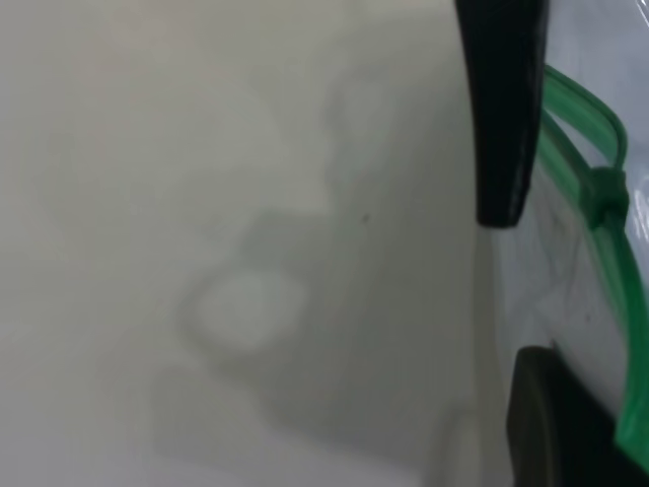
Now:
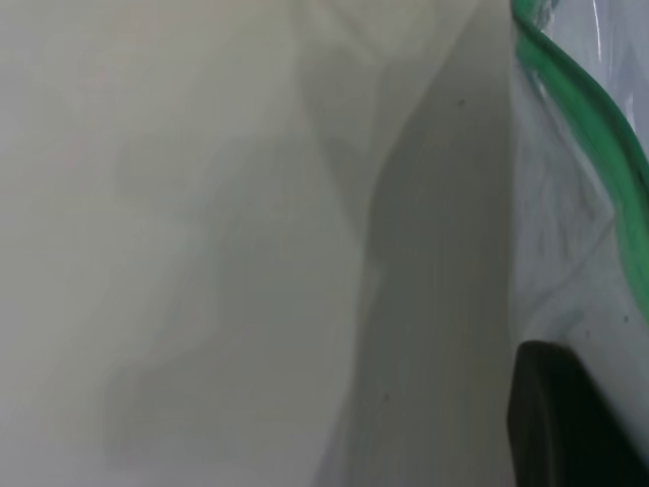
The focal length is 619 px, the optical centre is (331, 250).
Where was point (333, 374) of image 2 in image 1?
out of view
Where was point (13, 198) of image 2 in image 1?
out of view
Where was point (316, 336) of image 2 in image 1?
out of view
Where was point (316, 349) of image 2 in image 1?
out of view
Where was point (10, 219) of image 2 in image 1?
out of view
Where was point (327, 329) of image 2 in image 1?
out of view
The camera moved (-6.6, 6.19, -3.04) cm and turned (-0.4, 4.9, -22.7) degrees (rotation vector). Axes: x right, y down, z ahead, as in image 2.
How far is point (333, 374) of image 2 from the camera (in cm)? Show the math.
In image 1: out of view, so can't triangulate
Estimated depth ≈ 18.4 cm
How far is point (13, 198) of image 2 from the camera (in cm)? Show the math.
In image 1: out of view, so can't triangulate
Estimated depth ≈ 18.4 cm
